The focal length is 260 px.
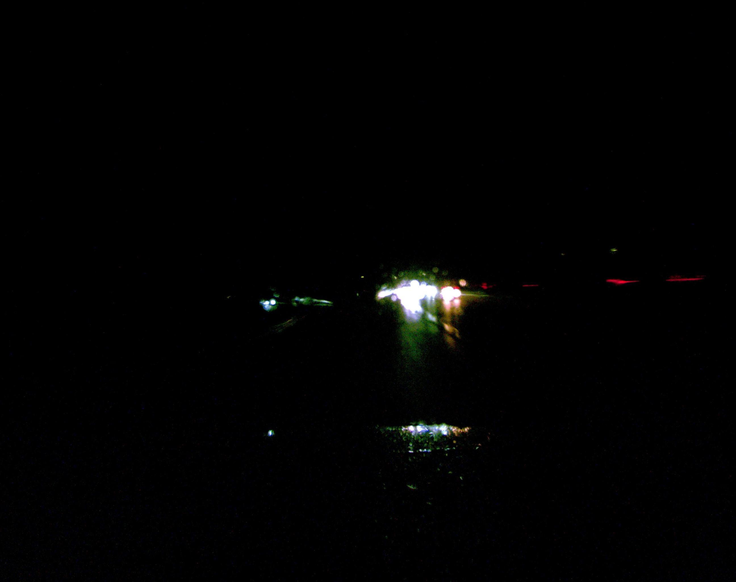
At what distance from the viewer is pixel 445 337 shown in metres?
8.73

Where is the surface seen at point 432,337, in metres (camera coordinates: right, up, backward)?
(2.14, -1.46, -8.73)

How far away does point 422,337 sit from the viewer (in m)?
8.91

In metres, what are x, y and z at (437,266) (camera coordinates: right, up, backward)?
(0.78, 0.31, -2.95)

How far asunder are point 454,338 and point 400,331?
2.56 meters

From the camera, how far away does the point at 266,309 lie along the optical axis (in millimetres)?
38231

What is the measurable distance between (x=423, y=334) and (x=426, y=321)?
3834 mm

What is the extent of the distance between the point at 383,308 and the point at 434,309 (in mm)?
5464

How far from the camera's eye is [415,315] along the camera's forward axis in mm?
15894

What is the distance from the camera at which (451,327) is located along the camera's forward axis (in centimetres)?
1068

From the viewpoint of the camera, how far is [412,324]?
485 inches

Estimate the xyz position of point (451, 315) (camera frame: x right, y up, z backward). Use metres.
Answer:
(4.85, -1.26, -15.36)

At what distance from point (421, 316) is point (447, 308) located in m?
6.26

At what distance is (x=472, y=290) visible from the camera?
1854 inches

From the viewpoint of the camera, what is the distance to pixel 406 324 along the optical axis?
483 inches

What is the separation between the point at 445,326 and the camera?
11.0m

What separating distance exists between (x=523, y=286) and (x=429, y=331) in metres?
26.8
